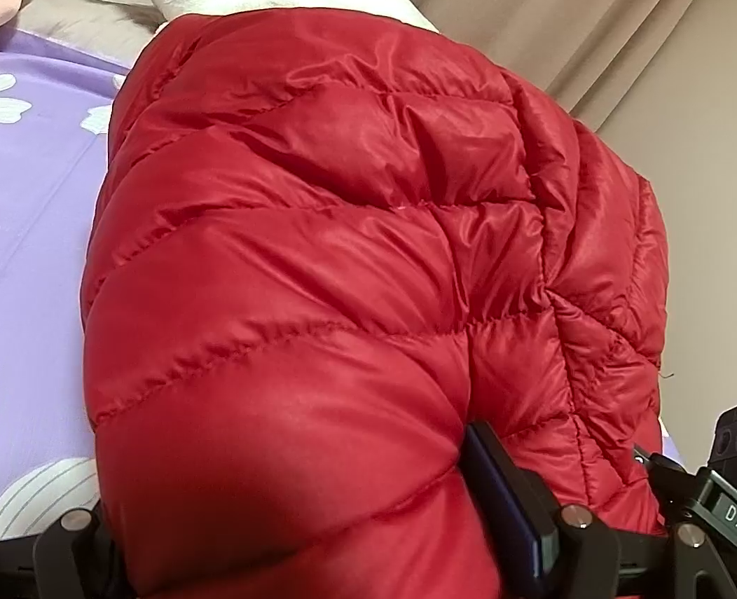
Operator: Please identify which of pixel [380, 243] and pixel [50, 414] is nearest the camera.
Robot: pixel [380, 243]
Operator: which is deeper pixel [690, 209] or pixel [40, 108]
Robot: pixel [690, 209]
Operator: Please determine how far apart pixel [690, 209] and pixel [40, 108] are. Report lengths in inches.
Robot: 64.7 inches
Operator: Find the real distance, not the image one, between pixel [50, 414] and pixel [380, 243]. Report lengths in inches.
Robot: 7.3 inches
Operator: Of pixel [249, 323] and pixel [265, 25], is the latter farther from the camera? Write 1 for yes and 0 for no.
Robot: 1
